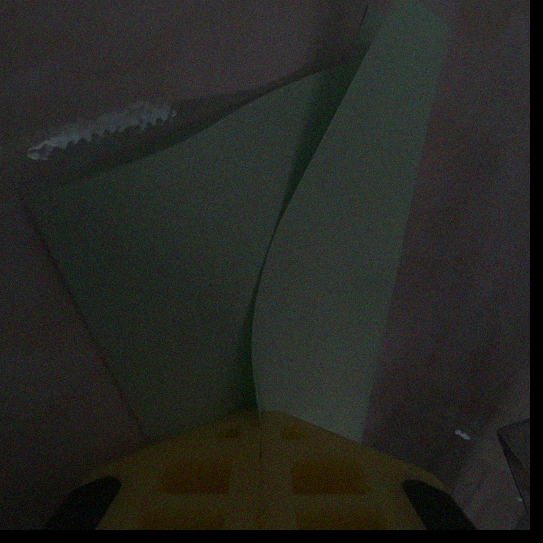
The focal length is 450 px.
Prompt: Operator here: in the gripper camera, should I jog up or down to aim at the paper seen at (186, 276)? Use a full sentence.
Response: For the jaws to point directly at the paper seen at (186, 276), the camera frame direction is up.

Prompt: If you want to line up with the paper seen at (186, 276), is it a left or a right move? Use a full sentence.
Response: Relative to the gripper, the paper seen at (186, 276) is on the left.

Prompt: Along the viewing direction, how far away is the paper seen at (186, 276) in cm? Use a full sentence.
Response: The distance from the camera to the paper seen at (186, 276) is 7.4 centimeters.

